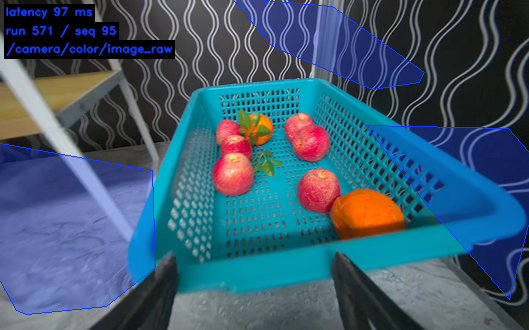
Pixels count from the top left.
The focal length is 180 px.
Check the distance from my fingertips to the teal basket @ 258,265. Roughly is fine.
roughly 13 mm

